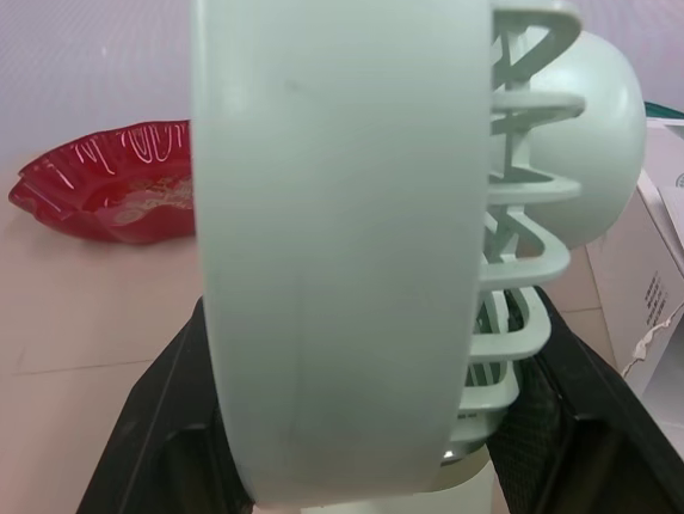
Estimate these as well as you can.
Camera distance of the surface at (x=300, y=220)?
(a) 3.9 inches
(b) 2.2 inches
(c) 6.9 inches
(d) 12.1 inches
b
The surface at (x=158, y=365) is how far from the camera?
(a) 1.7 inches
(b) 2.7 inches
b
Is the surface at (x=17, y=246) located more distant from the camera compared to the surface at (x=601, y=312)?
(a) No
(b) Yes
b
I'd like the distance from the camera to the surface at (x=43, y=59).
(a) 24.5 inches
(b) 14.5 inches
a
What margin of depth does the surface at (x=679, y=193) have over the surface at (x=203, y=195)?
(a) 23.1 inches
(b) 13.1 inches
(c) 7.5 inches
c
